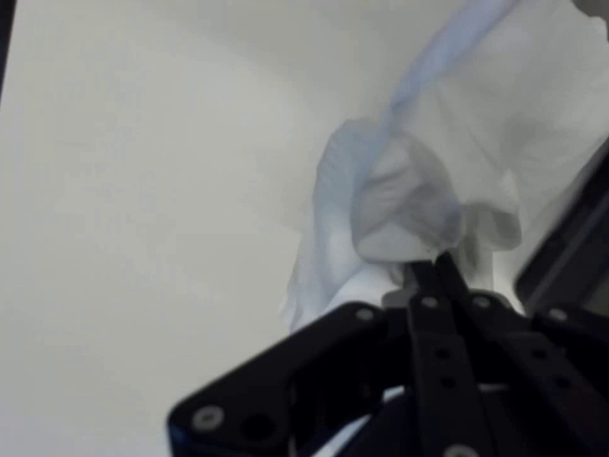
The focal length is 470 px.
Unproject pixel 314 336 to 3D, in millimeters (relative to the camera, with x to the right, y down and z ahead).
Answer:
(3, 26, 111)

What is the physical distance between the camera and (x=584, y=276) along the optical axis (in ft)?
0.776

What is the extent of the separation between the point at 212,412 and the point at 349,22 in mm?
216

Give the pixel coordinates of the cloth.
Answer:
[523, 108]

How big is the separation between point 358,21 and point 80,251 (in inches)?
9.76

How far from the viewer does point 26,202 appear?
0.340m

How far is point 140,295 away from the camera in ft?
1.148

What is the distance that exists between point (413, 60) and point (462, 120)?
123 mm

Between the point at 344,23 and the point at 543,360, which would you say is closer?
the point at 543,360

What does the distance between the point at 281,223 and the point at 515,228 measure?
17.8 centimetres

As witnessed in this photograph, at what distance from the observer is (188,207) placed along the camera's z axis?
31.2 centimetres

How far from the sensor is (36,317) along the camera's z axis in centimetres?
38.0

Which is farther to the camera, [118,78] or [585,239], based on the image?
[118,78]

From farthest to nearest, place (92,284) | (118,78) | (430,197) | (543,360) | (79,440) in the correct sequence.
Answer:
(79,440) → (92,284) → (118,78) → (430,197) → (543,360)

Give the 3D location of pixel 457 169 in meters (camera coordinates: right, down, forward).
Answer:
(0.045, -0.018, 0.135)

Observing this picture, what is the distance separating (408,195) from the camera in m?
0.141

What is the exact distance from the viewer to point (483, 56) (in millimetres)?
131

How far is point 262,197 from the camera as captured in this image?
29.7 cm
